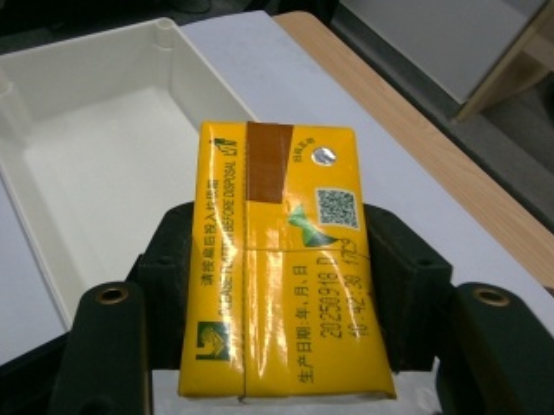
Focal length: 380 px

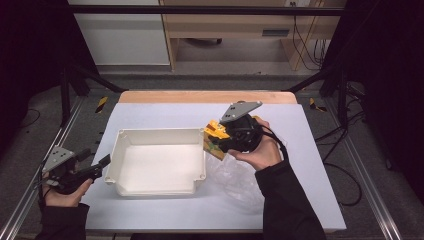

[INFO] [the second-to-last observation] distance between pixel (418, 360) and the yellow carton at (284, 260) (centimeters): 3.4
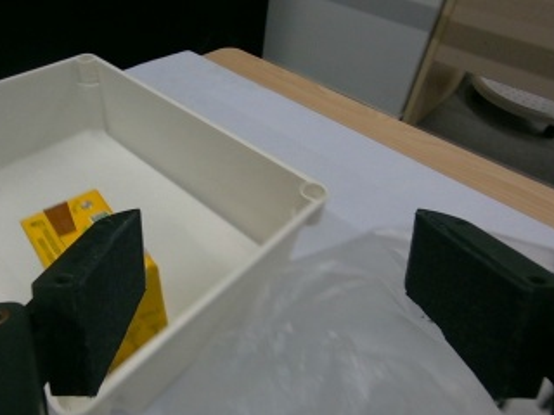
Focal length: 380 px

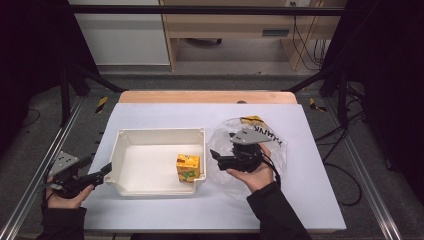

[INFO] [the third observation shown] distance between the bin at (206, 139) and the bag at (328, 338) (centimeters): 17.4
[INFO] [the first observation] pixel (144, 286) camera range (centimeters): 7.1
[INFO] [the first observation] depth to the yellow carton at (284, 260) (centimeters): 8.5
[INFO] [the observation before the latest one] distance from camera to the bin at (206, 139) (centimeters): 29.9
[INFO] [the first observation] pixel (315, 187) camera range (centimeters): 9.4
